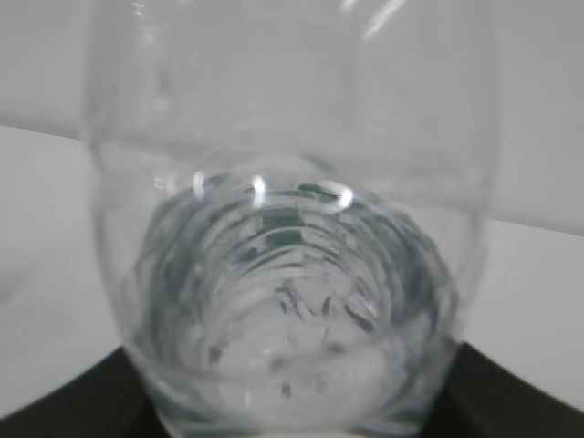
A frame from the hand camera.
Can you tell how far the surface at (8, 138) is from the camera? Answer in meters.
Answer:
Roughly 0.679 meters.
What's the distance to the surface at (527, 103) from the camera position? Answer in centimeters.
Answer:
Its depth is about 43.0 centimeters.
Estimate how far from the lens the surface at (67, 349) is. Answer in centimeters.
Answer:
I'd say 31.2 centimeters.
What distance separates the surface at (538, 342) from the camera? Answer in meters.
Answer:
Maybe 0.322 meters.
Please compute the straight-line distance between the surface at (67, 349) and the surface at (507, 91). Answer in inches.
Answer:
Estimated: 17.0 inches.
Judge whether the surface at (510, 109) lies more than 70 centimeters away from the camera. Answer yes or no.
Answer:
No
